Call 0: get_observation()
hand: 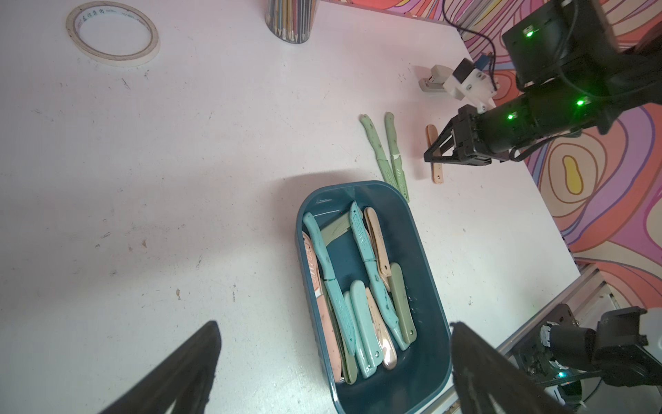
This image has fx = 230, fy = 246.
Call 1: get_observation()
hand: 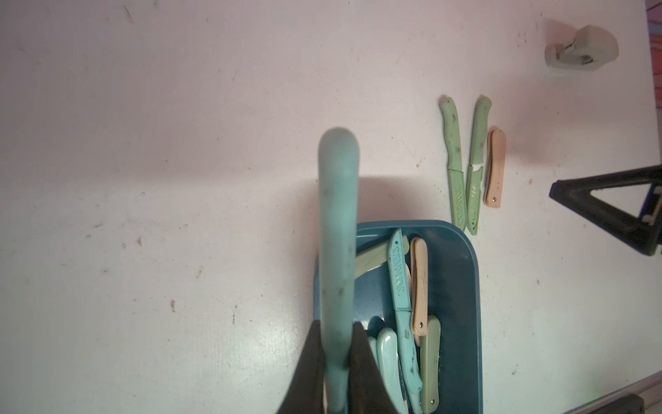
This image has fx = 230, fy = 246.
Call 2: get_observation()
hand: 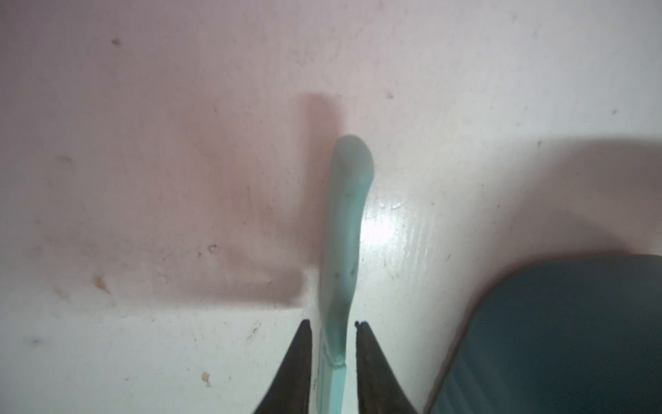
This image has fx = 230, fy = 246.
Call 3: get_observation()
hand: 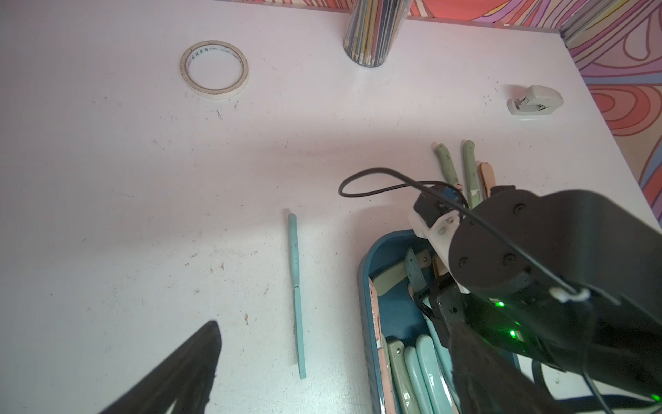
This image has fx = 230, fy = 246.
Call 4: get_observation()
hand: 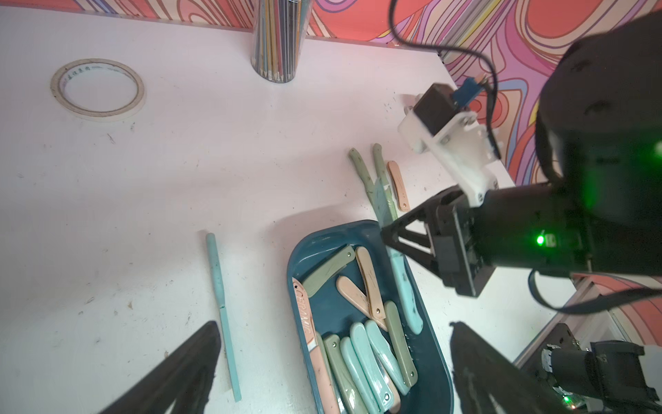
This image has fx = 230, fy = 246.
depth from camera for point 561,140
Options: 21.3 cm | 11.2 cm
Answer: 11.2 cm
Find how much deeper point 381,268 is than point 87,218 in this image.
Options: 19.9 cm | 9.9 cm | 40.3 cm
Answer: 9.9 cm
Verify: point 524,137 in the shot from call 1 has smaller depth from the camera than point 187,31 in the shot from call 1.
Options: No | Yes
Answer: No
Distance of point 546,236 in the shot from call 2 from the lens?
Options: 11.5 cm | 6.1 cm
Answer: 11.5 cm
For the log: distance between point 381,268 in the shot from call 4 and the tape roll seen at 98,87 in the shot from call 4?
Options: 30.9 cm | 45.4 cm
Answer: 45.4 cm
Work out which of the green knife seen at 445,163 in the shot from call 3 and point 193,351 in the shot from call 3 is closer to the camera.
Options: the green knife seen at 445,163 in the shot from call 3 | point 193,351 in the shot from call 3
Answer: point 193,351 in the shot from call 3
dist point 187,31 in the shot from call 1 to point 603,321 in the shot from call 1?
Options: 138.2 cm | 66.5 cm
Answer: 66.5 cm
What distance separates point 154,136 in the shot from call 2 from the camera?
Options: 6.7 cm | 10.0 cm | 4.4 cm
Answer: 6.7 cm
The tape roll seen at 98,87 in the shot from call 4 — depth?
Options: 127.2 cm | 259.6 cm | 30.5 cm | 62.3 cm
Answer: 30.5 cm
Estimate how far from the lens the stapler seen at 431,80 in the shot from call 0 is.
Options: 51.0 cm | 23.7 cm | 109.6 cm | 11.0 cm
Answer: 51.0 cm
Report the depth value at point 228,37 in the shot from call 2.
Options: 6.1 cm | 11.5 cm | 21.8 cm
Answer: 6.1 cm
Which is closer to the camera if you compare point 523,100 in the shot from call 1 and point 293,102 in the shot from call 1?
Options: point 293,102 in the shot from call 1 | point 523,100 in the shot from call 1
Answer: point 293,102 in the shot from call 1
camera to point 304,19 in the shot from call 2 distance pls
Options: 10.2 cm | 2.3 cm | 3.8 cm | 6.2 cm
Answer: 6.2 cm
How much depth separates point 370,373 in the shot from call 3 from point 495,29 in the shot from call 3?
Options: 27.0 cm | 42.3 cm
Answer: 27.0 cm
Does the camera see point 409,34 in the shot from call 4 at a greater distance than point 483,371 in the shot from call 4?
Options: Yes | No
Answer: Yes
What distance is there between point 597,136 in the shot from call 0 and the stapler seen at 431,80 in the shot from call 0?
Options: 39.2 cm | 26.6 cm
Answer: 39.2 cm
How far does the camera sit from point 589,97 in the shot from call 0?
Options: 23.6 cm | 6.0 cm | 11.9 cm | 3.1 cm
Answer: 23.6 cm
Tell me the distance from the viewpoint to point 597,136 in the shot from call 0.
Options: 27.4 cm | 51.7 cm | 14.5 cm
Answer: 51.7 cm
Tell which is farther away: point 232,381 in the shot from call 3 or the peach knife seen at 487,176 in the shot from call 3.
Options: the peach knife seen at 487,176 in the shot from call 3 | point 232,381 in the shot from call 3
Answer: the peach knife seen at 487,176 in the shot from call 3
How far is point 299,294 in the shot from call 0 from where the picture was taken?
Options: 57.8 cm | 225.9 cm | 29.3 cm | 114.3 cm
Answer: 29.3 cm
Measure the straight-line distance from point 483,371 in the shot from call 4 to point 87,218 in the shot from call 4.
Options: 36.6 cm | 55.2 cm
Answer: 36.6 cm
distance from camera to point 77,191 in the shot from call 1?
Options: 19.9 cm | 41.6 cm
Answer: 19.9 cm
